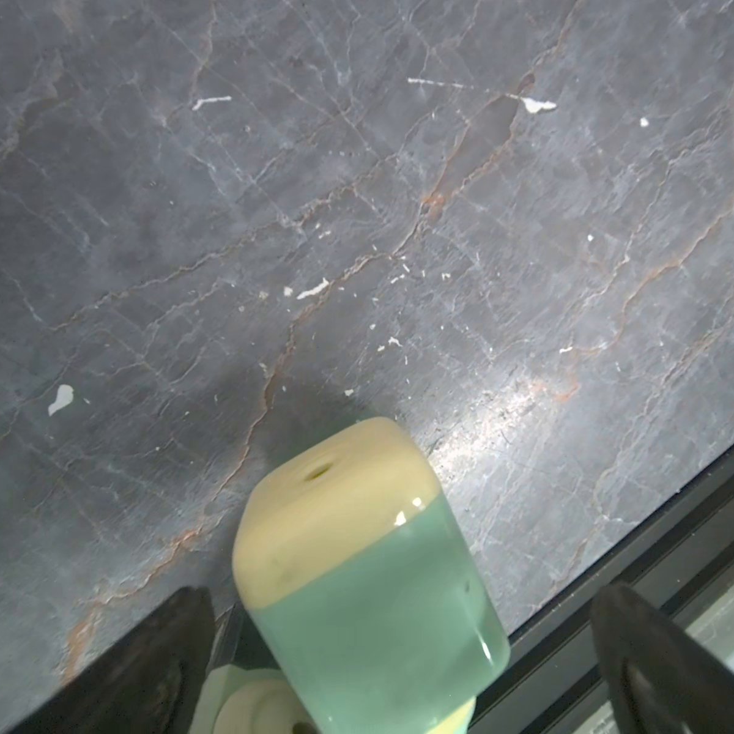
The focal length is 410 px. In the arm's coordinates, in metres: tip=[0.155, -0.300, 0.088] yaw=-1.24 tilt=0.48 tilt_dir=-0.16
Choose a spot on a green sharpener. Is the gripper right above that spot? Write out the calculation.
Green sharpener: at (364, 572)
Going straight down, the gripper lands at: (398, 597)
Gap right in the image ≈ -0.008 m
Gap up in the image ≈ 0.006 m
Image right, in the arm's axes = (cos(yaw), sin(yaw)) = (cos(-1.24), sin(-1.24)) = (0.325, -0.946)
Image up, in the arm's axes = (-sin(yaw), cos(yaw)) = (0.946, 0.325)
Move = gap right × image right + gap up × image up = -0.008 × (0.325, -0.946) + 0.006 × (0.946, 0.325) = (0.003, 0.010) m
Goal = tip + move = (0.155, -0.300) + (0.003, 0.010) = (0.158, -0.290) m
Distance to move = √(0.003² + 0.010²) = 0.010 m
Lined up (within 0.02 m)? 0.010 < 0.02, so yes
